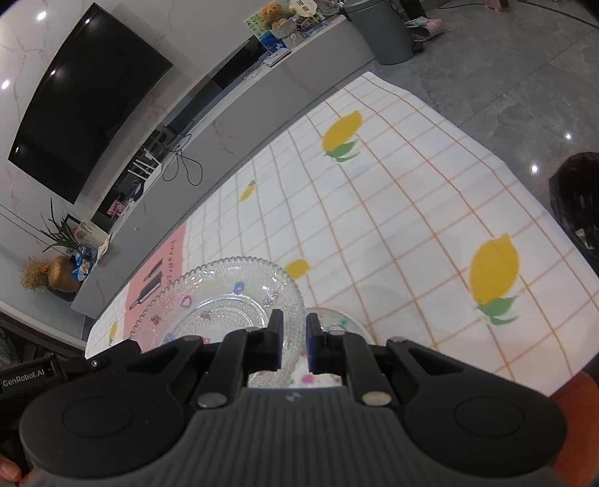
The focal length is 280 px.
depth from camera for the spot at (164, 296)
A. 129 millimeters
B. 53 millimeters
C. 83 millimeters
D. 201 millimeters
D
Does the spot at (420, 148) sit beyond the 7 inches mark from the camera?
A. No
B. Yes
B
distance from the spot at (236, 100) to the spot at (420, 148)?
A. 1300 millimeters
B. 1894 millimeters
A
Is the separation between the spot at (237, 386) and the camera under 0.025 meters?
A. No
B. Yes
A
